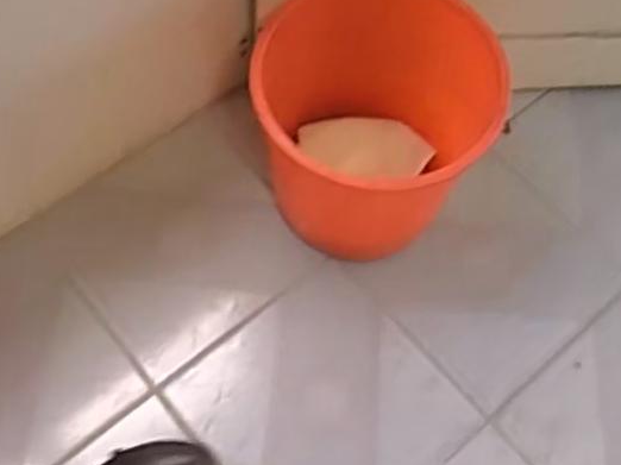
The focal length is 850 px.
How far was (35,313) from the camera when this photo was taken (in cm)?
122.1

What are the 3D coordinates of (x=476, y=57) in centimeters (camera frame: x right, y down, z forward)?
(21.8, -23.0, 110.6)

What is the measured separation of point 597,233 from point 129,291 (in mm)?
694

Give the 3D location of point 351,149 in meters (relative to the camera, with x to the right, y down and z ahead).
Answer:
(0.060, -0.122, 1.243)

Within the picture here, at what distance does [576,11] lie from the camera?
1236mm

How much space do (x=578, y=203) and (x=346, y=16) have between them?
46.8 cm

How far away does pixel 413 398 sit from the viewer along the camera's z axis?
44.43 inches

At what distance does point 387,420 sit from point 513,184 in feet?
1.325

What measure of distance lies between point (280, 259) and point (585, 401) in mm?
458

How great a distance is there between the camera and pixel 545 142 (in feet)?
4.281

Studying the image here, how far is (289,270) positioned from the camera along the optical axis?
1.206 metres

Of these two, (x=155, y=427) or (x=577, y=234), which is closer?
(x=155, y=427)

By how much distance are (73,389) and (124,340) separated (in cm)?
9.4

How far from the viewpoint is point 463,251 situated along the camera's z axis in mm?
1219

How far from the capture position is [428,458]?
1.102 meters

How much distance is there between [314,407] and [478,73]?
1.621ft

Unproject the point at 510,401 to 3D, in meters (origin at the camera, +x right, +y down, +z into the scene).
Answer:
(0.267, 0.224, 1.143)

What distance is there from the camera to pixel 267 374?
1.143 meters

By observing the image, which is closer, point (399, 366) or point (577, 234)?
point (399, 366)

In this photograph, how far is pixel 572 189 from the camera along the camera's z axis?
4.202 feet
